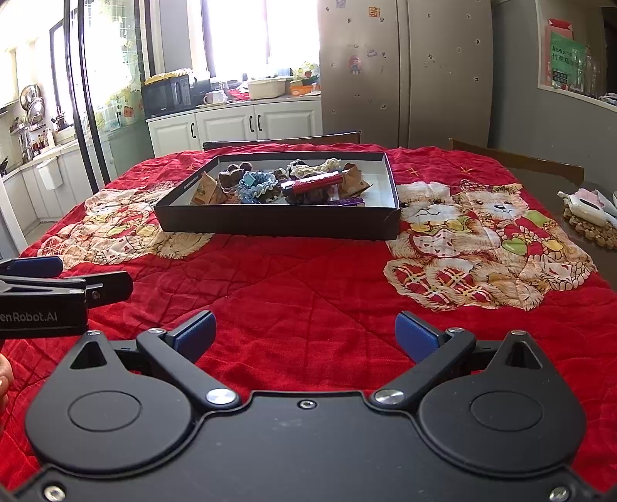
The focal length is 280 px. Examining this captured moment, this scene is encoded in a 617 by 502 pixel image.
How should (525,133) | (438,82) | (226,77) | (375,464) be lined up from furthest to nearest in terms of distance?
(226,77) > (438,82) > (525,133) > (375,464)

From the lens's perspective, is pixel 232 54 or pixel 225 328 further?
pixel 232 54

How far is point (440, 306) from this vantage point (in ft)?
0.742

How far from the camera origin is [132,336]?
0.217 metres

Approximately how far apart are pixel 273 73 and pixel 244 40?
426 mm

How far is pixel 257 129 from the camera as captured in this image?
1.784 m

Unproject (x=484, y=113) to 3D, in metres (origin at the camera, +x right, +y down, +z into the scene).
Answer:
(0.930, -0.675, 1.178)

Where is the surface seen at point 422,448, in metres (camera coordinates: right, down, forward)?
(0.021, 0.037, 0.039)

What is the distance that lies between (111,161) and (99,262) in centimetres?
193.3

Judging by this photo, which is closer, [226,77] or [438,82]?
[438,82]

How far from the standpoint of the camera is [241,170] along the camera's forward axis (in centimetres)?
44.4

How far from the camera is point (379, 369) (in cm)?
18.6

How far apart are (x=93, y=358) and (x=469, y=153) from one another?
2.342 ft

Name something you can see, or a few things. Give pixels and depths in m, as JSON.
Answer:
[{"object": "red quilt", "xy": [309, 294], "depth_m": 0.257}]

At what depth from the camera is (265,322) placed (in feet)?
0.760

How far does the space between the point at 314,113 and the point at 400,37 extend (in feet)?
2.471

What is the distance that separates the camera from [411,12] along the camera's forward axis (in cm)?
97.2

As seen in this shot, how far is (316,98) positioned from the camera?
1624 mm
